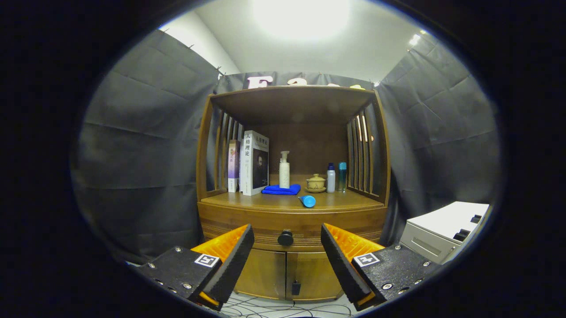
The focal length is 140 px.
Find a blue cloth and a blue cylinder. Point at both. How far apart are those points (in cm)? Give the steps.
Blue cloth: pixel (272, 189), depth ≈ 55.3 cm
Blue cylinder: pixel (307, 200), depth ≈ 35.6 cm
Gap in the image plane ≈ 11.0 cm
Depth gap = 55.3 - 35.6 = 19.7 cm
Distance = √(gap in the image plane² + depth gap²) = √(11.0² + 19.7²) = 22.6 cm
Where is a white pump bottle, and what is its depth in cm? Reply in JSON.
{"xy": [284, 164], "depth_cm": 60.4}
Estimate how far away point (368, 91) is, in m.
0.342
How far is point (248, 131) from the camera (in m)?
0.524
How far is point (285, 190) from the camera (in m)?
0.542
